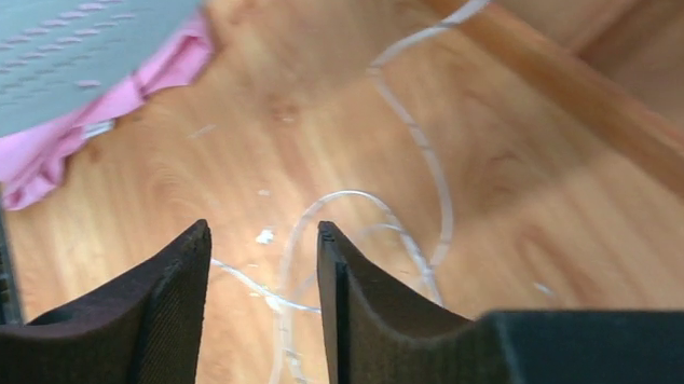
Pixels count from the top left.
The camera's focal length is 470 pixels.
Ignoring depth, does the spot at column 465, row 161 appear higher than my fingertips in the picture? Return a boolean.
true
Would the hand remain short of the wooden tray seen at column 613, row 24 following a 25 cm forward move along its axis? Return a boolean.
false
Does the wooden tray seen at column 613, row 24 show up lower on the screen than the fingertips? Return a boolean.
false
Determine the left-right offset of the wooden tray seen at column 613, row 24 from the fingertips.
right: 6.2 in
